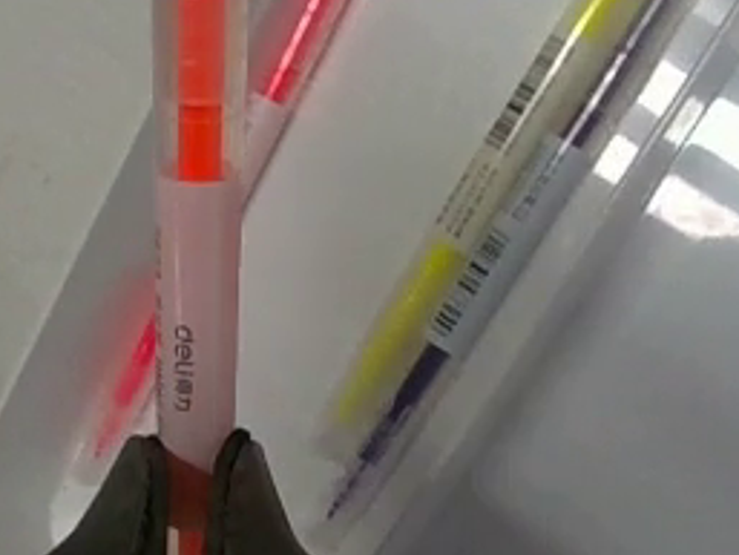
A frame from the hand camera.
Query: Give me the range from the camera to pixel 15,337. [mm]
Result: ~279 millimetres
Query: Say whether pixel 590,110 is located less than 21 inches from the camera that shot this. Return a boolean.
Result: true
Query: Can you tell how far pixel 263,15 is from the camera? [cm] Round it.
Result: ~25 centimetres
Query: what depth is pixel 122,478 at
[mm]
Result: ~124 millimetres
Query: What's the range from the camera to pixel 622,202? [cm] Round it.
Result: ~23 centimetres
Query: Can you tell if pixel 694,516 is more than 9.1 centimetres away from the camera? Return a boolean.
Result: true
